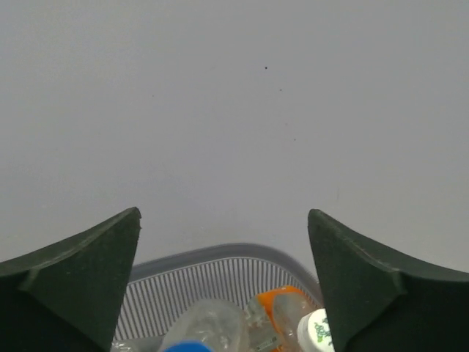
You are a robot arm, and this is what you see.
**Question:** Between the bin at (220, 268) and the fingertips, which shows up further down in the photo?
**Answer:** the bin at (220, 268)

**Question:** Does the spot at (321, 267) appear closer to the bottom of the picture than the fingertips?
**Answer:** yep

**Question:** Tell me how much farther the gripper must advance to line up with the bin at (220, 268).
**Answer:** roughly 2.3 in

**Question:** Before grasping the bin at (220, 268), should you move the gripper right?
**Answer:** nope

